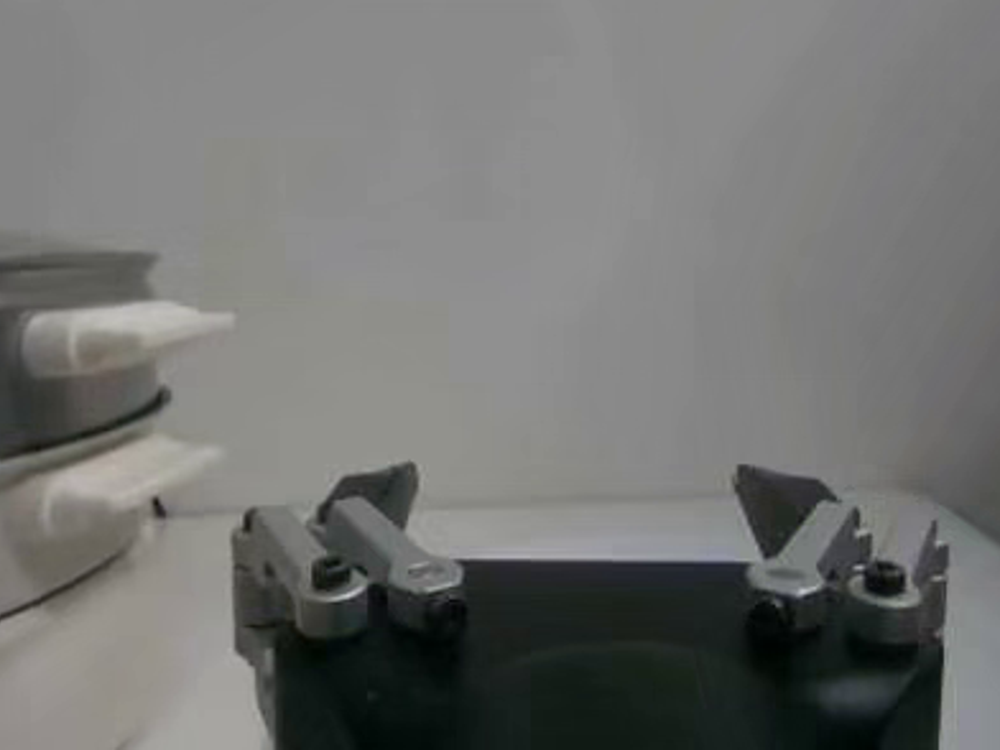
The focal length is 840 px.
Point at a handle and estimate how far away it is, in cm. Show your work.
Position in the image: (90, 493)
Opposite edges: (16, 523), (216, 447)
Size in pixels = sqrt((216 - 16)^2 + (523 - 447)^2) = 214 px
Real size: about 8.4 cm
Distance = focal length * real size / size in pixels = 840 * 8.4 / 214 = 33.0 cm
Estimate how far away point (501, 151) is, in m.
0.682
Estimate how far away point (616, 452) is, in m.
0.698
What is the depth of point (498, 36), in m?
0.676
